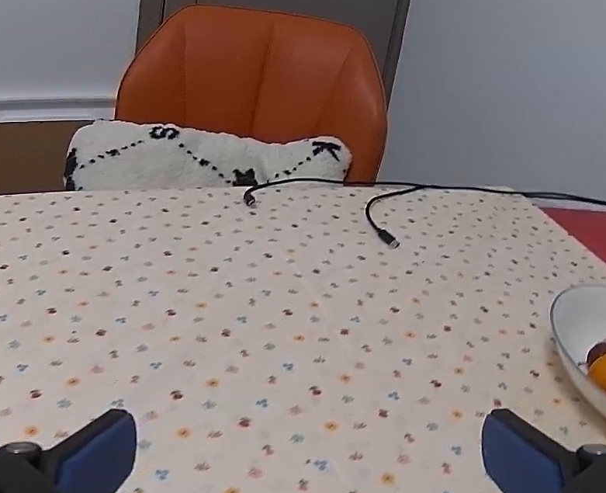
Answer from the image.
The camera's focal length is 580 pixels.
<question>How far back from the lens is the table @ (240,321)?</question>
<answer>Around 428 mm.</answer>
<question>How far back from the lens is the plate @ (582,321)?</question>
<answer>Around 461 mm.</answer>
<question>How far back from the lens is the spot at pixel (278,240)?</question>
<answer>Around 553 mm.</answer>
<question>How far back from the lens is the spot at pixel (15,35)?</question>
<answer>Around 1492 mm.</answer>
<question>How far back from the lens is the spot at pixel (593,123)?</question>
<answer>Around 1193 mm.</answer>
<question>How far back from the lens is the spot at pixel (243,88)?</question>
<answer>Around 1042 mm.</answer>
